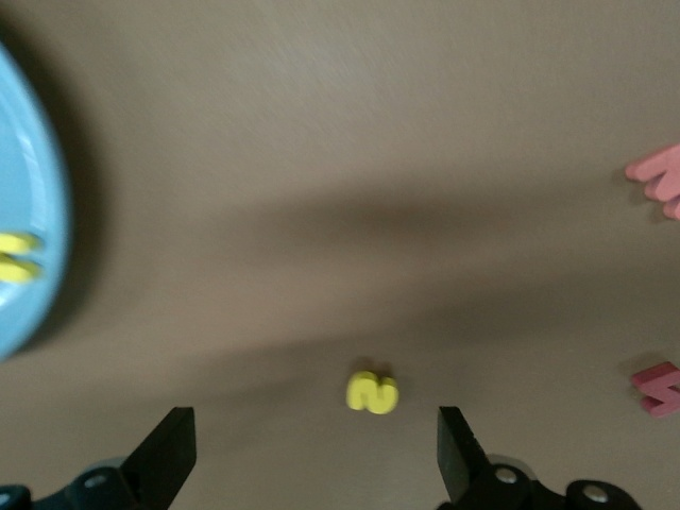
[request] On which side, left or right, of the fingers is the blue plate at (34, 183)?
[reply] Left
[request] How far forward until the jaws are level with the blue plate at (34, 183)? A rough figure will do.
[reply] 0.03 metres
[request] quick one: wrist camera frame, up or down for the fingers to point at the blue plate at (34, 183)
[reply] Up
